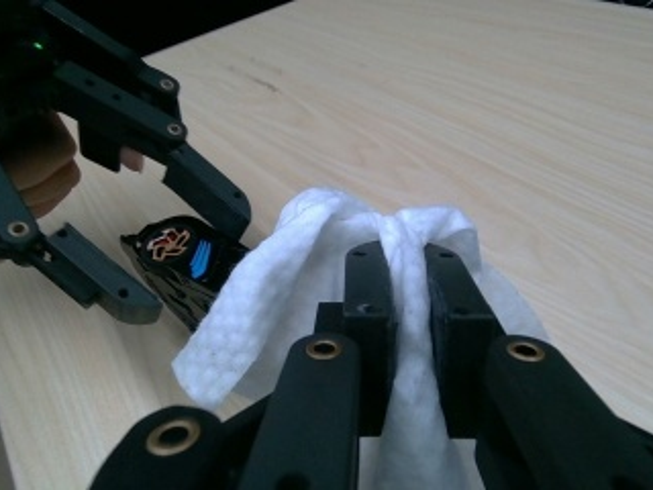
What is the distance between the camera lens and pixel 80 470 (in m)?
0.18

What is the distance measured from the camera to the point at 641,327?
0.606ft

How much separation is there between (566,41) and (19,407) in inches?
18.89

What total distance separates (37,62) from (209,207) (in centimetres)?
7.8

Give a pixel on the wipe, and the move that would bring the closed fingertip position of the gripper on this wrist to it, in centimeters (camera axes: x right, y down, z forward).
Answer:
[260, 297], offset (-2.7, 0.2, -3.6)

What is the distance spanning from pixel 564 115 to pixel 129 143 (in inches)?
11.23

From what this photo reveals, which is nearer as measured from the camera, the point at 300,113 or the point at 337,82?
the point at 300,113

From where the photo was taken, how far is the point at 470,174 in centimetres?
27.8

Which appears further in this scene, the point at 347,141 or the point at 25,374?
the point at 347,141

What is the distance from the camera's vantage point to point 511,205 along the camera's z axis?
0.25 m

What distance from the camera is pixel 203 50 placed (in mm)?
507

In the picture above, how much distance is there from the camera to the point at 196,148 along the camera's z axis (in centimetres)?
35.2

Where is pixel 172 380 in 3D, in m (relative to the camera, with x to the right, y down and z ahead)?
(-0.070, 0.062, 0.206)

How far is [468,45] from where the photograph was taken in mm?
415

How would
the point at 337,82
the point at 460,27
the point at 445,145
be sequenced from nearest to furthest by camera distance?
the point at 445,145, the point at 337,82, the point at 460,27

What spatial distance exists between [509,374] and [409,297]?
31mm

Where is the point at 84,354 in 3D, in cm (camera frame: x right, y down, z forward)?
(-11.8, 5.4, 22.4)

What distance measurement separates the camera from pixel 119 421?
196mm
